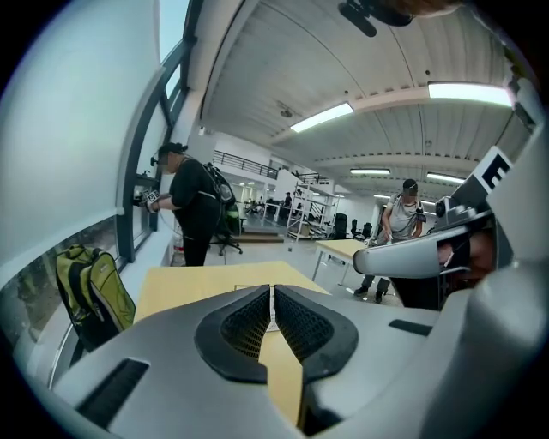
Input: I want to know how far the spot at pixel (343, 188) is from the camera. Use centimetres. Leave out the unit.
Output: 498.2
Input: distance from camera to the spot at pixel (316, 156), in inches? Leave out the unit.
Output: 149.1
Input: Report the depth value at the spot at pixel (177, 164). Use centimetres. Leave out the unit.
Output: 89.3
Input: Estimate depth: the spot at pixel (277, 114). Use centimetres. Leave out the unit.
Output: 216.2
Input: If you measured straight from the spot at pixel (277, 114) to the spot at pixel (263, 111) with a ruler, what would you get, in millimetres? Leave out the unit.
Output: 282
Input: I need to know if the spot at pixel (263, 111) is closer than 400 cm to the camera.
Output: yes
